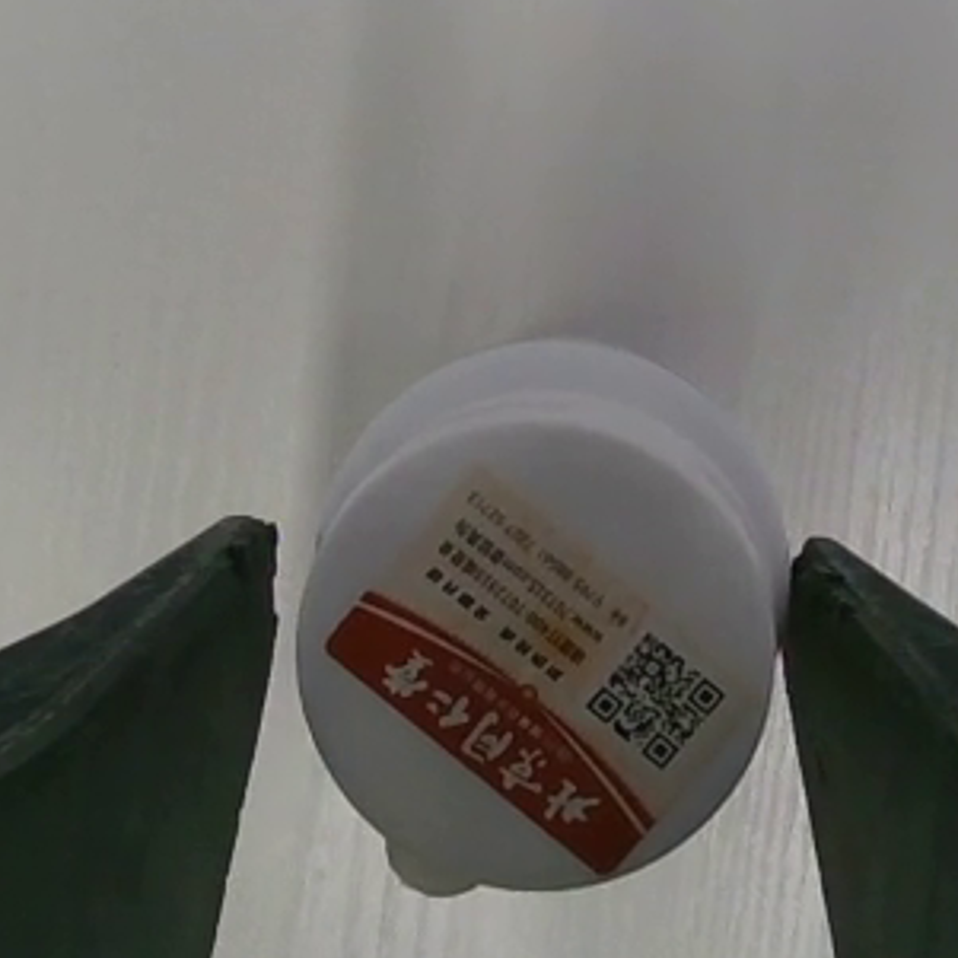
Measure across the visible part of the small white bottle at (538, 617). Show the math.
Physical span ~ 3.9 cm
Edges: (300, 617), (781, 617)
Span in the image = 781 - 300 = 481 px
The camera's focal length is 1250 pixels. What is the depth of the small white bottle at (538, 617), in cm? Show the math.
Distance from the camera = focal length * physical span / span in the image = 1250 * 3.9 / 481 = 10.1 cm
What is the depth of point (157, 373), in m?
0.207
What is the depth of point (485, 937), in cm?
21.1
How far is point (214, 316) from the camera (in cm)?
20.7
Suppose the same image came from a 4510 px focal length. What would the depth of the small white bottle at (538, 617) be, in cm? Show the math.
Distance from the camera = focal length * physical span / span in the image = 4510 * 3.9 / 481 = 36.6 cm
